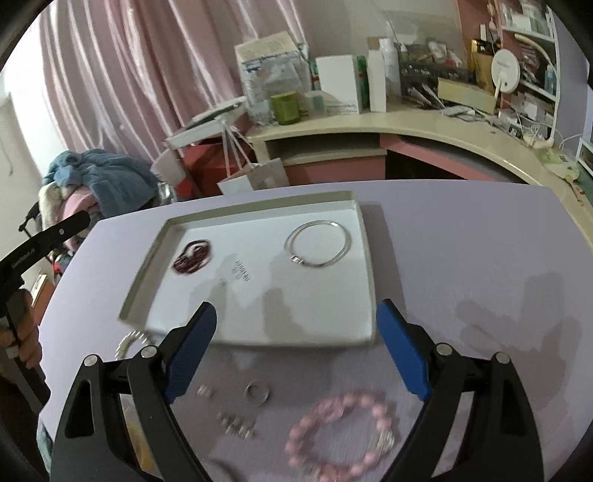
Range to the lavender table located at x=465, y=260? -> 20.5 centimeters
What distance is there between the lavender table located at x=465, y=260 and pixel x=444, y=355? -> 19.6 centimeters
Work out how far the shallow white tray located at x=363, y=238 is from the camera's viewpoint. -> 24.1 centimeters
Which of pixel x=474, y=275 or pixel x=211, y=413 is the shorter distance from the camera? -> pixel x=211, y=413
how much further back is pixel x=223, y=360 compared to pixel x=444, y=355 -> 13.1 centimeters
